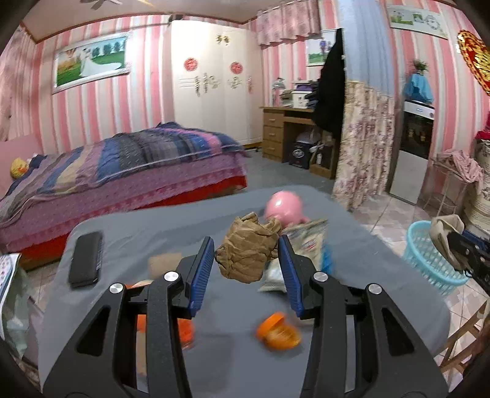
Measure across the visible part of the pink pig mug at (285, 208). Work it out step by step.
Real span ≈ 8.3 cm
Endpoints: (264, 214), (302, 204)
Span in the image = √((302 - 264)² + (214 - 204)²) = 39 px
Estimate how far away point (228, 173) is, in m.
1.354
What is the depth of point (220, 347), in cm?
17.9
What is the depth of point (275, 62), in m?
2.552
